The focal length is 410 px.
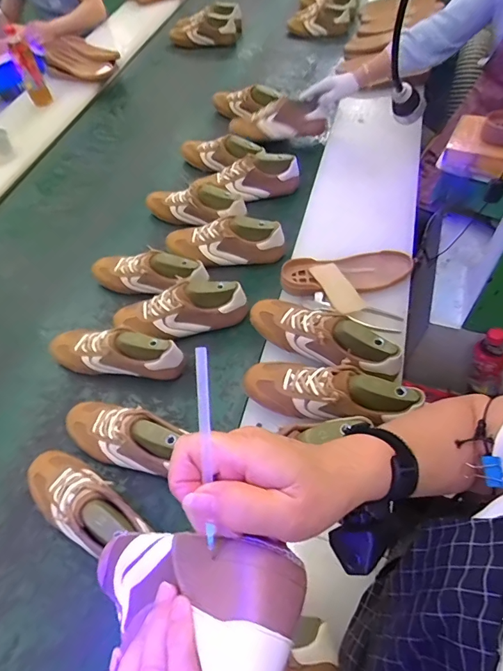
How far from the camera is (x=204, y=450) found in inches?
9.14

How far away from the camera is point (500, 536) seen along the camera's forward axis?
0.26 meters

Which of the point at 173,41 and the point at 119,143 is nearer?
the point at 119,143

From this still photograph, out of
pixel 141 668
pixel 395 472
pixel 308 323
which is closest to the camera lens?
pixel 141 668

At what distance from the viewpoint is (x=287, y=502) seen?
0.740 ft

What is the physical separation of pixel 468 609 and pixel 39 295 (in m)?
1.03

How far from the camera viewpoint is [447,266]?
97.0cm

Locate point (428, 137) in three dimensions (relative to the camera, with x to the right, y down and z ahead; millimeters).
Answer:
(765, -856, 1791)

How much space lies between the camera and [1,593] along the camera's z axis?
0.61 metres

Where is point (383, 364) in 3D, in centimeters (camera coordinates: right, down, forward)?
(20.8, 4.6, 65.7)

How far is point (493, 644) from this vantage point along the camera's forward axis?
0.763 ft

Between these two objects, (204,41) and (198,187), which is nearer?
(198,187)

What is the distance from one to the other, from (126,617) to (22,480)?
52.1 cm

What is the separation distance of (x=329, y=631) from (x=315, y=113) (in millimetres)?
1238

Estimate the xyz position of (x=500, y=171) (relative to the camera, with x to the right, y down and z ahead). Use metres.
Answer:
(0.549, -0.360, 0.913)

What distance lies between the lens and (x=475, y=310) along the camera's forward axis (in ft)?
2.73

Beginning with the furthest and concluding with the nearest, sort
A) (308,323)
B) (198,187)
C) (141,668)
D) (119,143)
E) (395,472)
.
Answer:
(119,143), (198,187), (308,323), (395,472), (141,668)

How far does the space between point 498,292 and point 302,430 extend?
0.48 metres

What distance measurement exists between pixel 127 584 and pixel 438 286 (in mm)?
851

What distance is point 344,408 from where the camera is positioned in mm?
613

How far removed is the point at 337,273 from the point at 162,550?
650mm

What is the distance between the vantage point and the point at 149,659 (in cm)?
22.1

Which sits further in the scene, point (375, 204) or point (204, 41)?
point (204, 41)
